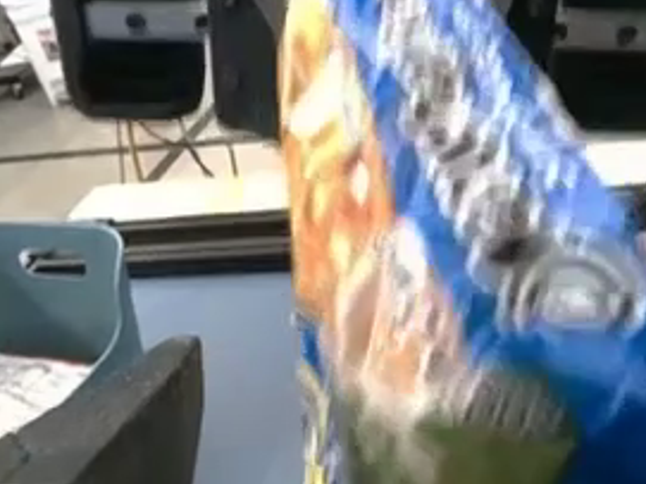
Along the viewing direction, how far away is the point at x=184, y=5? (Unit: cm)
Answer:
22.1 cm.
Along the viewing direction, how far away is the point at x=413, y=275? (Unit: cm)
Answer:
7.7 cm.
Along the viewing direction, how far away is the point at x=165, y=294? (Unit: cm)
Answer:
63.9 cm.
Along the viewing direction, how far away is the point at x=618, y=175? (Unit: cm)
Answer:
63.0 cm.
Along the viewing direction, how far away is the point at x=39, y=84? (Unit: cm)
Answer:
425.9 cm.
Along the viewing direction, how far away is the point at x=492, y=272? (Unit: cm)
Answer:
7.3 cm.
